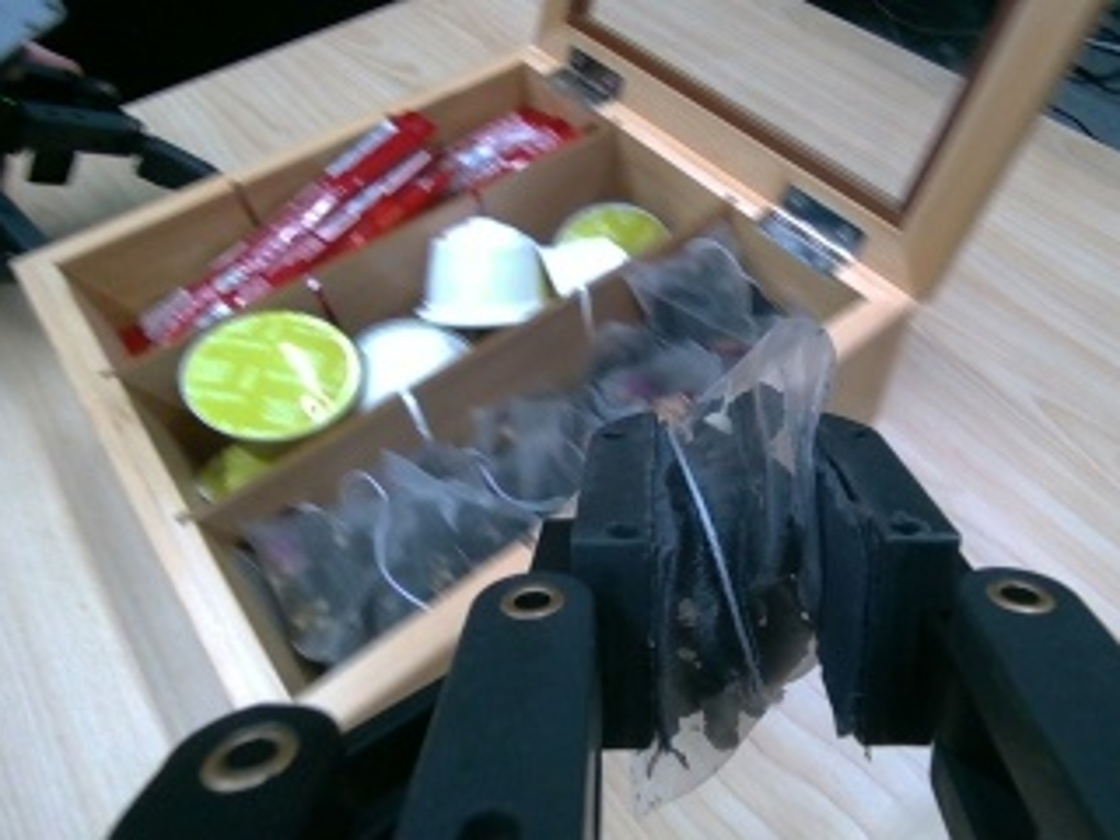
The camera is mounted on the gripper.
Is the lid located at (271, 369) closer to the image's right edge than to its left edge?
no

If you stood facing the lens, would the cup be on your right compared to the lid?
no

